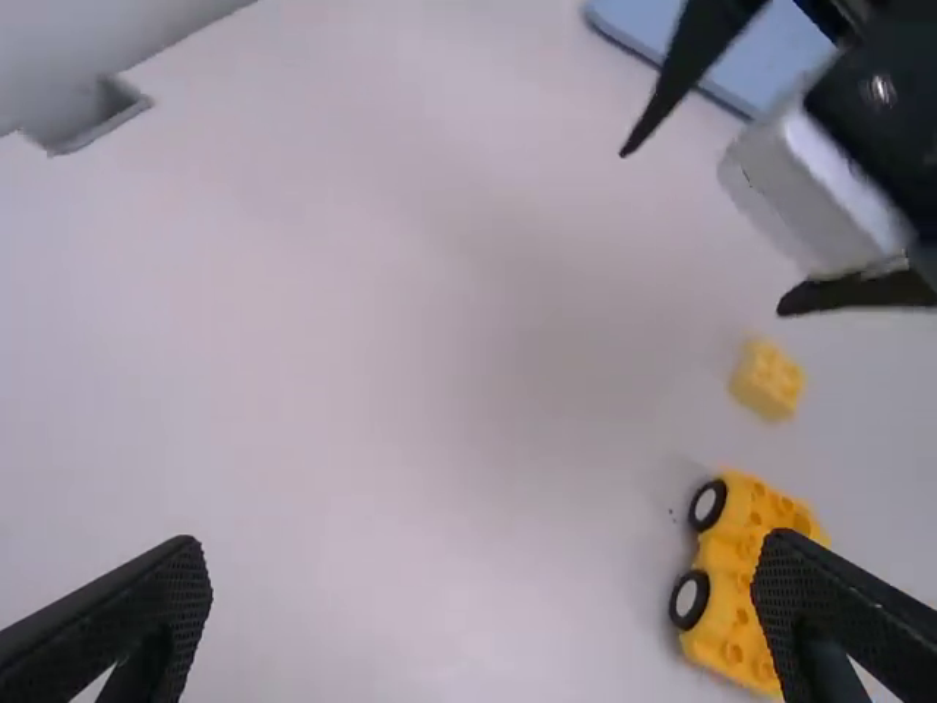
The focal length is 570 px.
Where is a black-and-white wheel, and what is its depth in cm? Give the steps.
Pixel: (690, 596)
Edges: (679, 628), (698, 571)
Size in the image = √((698 − 679)² + (628 − 571)²) = 60 px
Actual size ≈ 2.7 cm
Depth = focal length × actual size / size in the image = 570 × 2.7 / 60 = 25.6 cm
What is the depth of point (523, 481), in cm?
28.2
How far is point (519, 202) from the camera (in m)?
0.373
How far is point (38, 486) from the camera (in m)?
0.229
